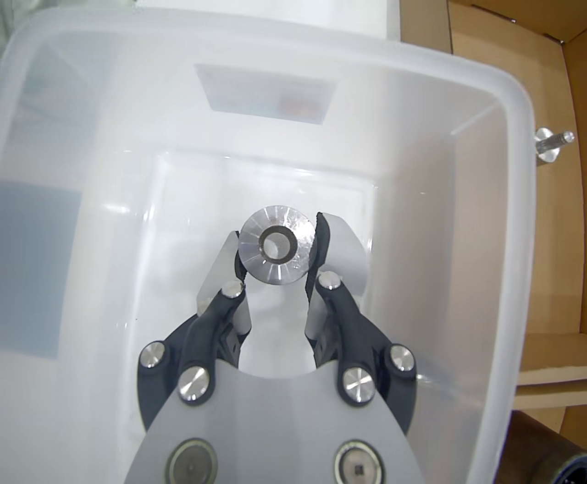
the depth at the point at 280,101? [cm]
about 10 centimeters
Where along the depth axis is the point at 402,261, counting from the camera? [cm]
about 13 centimeters
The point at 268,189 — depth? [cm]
about 17 centimeters
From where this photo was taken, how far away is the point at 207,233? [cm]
about 16 centimeters
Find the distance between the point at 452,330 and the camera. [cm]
about 9 centimeters
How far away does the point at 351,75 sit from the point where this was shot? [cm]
about 8 centimeters
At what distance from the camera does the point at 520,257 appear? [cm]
about 7 centimeters
